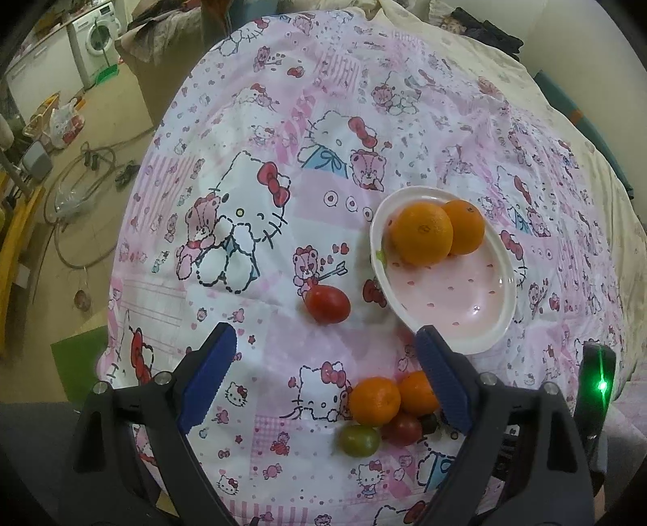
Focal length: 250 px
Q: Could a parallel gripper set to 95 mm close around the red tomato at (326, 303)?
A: Yes
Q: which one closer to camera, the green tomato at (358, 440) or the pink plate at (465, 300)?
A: The green tomato is closest.
